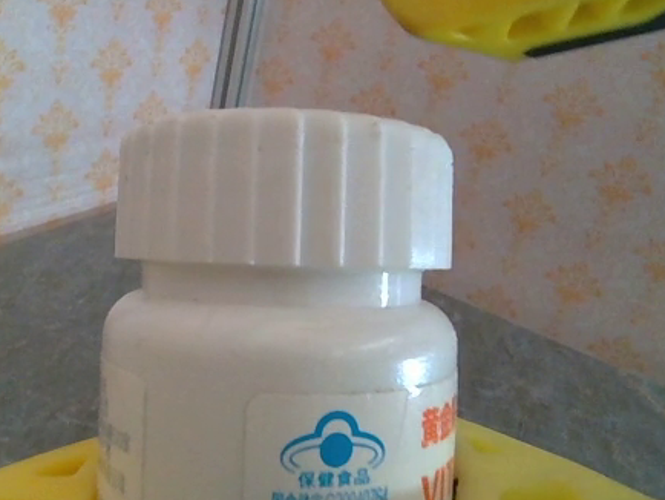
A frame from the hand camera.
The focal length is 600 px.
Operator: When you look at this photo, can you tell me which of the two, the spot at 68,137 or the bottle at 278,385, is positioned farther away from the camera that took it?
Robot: the spot at 68,137
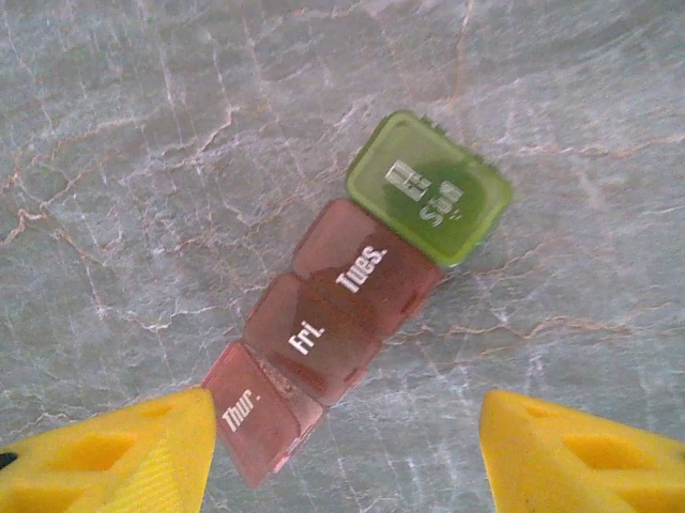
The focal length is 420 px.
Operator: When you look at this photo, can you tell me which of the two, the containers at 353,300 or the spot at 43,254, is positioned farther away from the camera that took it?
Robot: the spot at 43,254
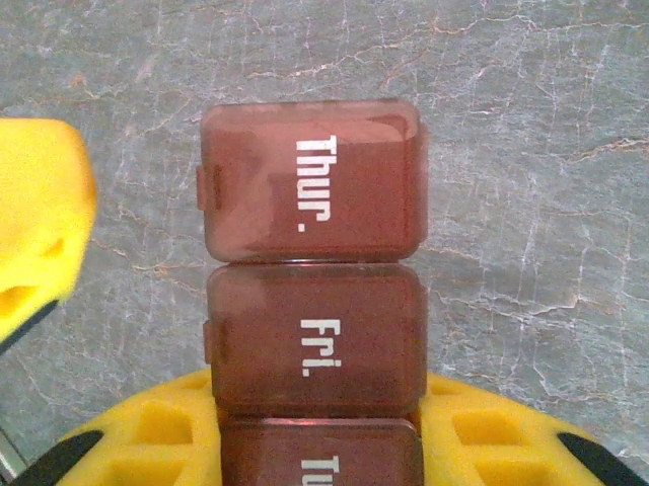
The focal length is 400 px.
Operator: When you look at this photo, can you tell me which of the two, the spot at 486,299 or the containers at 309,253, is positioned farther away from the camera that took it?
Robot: the spot at 486,299
